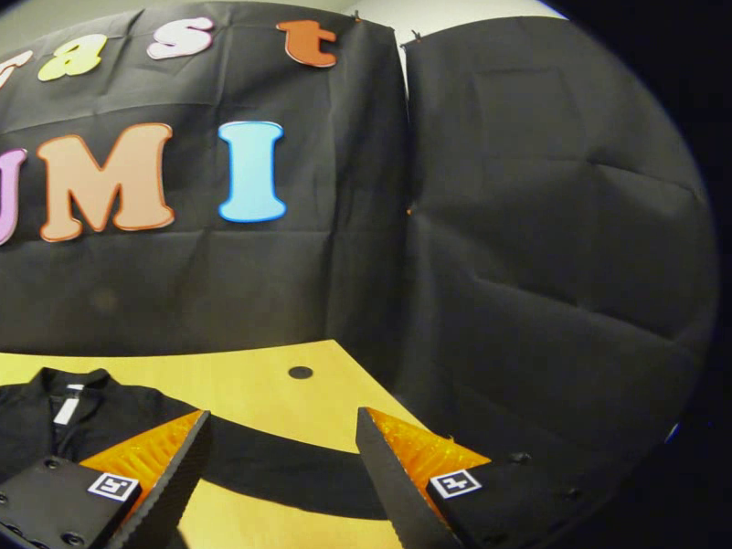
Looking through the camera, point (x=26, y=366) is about 31.0 cm away.
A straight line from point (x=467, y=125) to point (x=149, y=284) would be 102.1 cm long.
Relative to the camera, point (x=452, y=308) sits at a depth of 90.6 cm.
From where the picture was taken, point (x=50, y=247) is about 42.2 cm away.
